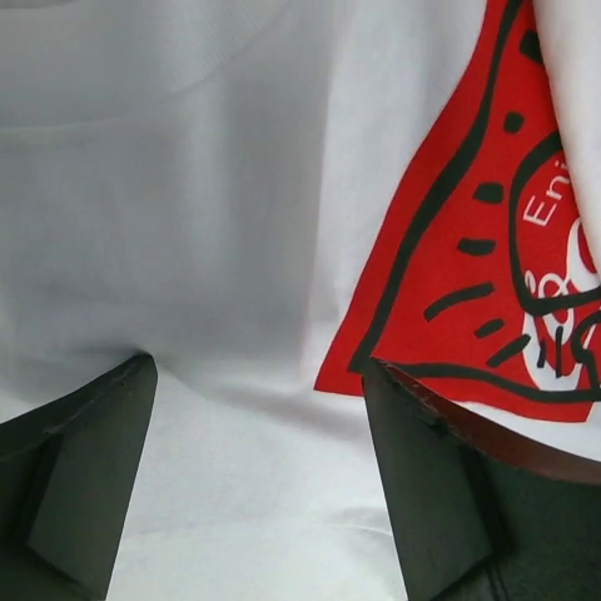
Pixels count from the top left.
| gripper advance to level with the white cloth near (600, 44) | 0.070 m. |
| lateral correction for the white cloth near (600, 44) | Right by 0.102 m. |
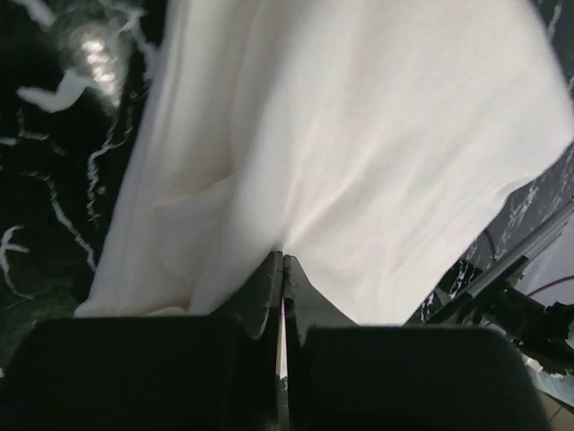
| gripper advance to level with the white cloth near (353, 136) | 0.048 m. |
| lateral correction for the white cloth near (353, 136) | Right by 0.031 m. |
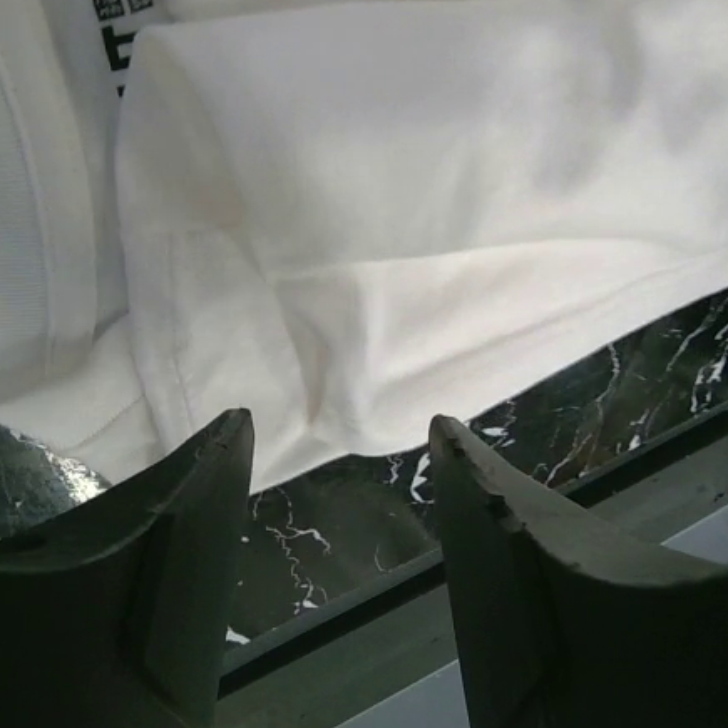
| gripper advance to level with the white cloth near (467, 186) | 0.034 m. |
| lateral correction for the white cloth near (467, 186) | Right by 0.027 m. |
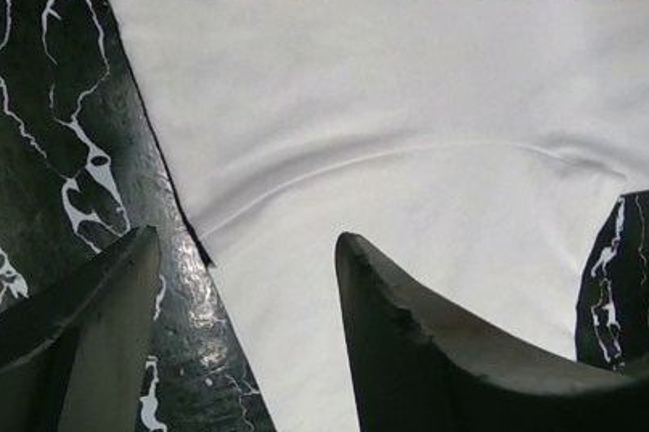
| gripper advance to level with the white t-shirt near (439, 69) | 0.163 m. |
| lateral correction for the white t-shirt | Right by 0.095 m. |
